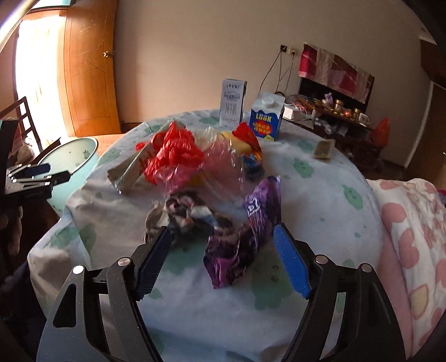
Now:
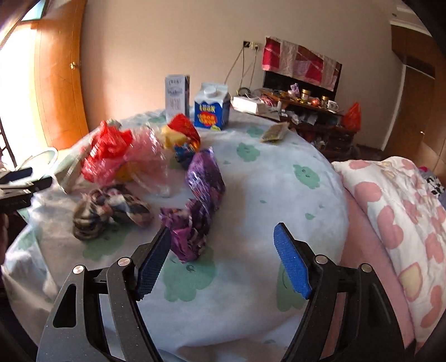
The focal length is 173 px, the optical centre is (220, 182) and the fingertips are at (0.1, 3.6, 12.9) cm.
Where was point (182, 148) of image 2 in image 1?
[250, 159]
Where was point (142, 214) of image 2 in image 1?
[229, 228]
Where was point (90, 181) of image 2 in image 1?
[154, 184]
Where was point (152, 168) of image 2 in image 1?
[228, 179]
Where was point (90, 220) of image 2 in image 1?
[171, 232]
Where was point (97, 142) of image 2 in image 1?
[167, 145]
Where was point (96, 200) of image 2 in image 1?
[174, 209]
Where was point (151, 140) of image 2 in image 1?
[229, 151]
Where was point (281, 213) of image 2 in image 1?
[336, 232]
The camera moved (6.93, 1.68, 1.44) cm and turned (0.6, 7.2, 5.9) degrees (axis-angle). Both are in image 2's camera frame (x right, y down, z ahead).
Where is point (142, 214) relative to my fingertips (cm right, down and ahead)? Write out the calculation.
In image 1: (229, 228)
Lens distortion: too large to triangulate
Estimated depth ~ 15.8 cm
Right of the camera ~ -7.8 cm
Down from the camera ~ 3.2 cm
Offset = (right, down, depth) - fingertips = (-7.8, 3.2, 15.8) - (0.1, 3.6, 12.9) = (-7.9, -0.4, 2.9) cm
Would the fingertips close on that exact spot? no
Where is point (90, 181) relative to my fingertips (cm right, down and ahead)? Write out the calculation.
In image 1: (154, 184)
Lens distortion: too large to triangulate
Estimated depth ~ 19.2 cm
Right of the camera ~ -18.3 cm
Down from the camera ~ -0.2 cm
Offset = (right, down, depth) - fingertips = (-18.3, -0.2, 19.2) - (0.1, 3.6, 12.9) = (-18.4, -3.8, 6.3) cm
Would the fingertips close on that exact spot? no
